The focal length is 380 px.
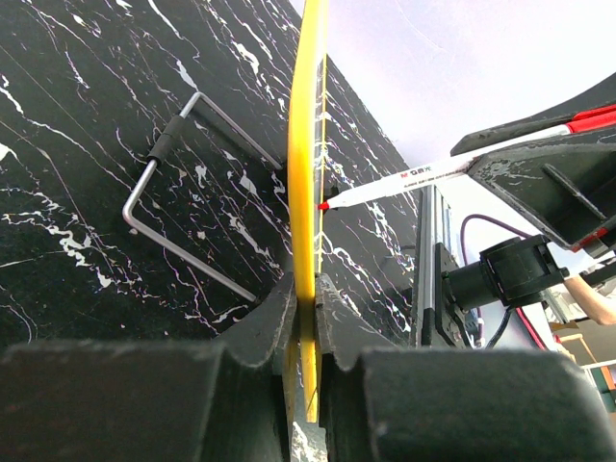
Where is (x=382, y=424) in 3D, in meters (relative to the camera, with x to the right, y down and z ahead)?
(0.006, 0.017, 0.033)

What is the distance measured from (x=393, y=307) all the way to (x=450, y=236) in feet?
1.151

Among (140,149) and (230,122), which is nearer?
(140,149)

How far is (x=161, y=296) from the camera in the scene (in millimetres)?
216

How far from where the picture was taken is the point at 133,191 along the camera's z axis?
232mm

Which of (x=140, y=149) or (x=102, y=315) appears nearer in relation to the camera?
(x=102, y=315)

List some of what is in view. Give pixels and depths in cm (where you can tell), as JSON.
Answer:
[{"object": "bent metal wire bracket", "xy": [141, 185]}, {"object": "marker", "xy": [414, 177], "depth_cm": 19.1}]

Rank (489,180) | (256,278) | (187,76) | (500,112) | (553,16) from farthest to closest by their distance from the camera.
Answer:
(500,112)
(553,16)
(187,76)
(256,278)
(489,180)

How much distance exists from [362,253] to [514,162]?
0.851 ft

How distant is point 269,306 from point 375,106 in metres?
0.687

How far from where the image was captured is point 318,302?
0.113 m

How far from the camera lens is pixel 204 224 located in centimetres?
26.5

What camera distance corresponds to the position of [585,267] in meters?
0.459

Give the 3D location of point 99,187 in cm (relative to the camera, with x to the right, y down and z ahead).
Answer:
(-12.2, -2.7, 21.6)

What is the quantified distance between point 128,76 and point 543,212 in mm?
288

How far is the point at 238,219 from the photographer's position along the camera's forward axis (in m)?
0.294

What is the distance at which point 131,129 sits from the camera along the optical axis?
0.826 feet

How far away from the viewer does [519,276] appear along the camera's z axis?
0.478 meters
